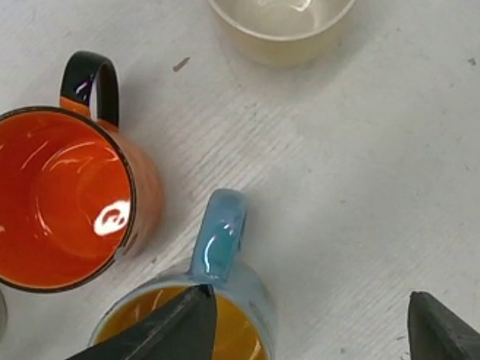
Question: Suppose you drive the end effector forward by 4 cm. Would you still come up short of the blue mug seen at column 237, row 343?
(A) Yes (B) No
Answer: (A) Yes

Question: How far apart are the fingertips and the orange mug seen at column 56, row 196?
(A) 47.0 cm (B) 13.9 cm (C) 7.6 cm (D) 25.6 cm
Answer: (D) 25.6 cm

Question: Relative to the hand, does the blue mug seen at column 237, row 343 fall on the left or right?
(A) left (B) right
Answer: (A) left

